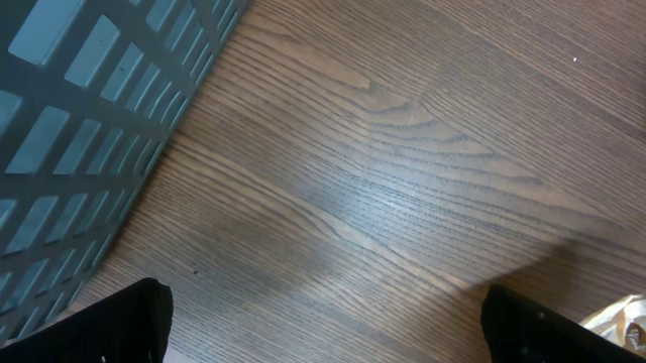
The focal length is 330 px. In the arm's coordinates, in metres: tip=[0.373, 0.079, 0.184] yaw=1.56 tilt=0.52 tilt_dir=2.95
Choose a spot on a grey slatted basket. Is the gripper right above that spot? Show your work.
Grey slatted basket: pixel (106, 59)
Where the gripper would land: (300, 232)
Error right in the image: about -0.084 m
Error up in the image: about 0.083 m
Image right, in the arm's axes = (cos(yaw), sin(yaw)) = (cos(1.56), sin(1.56)) = (0.011, 1.000)
Image up, in the arm's axes = (-sin(yaw), cos(yaw)) = (-1.000, 0.011)
Move = error right * image right + error up * image up = -0.084 * (0.011, 1.000) + 0.083 * (-1.000, 0.011) = (-0.084, -0.083) m
Goal = tip + move = (0.373, 0.079) + (-0.084, -0.083) = (0.289, -0.004) m
Length of the move = sqrt((-0.084)^2 + (-0.083)^2) = 0.118 m
Lined up (within 0.02 m)? 0.118 >= 0.02, so no
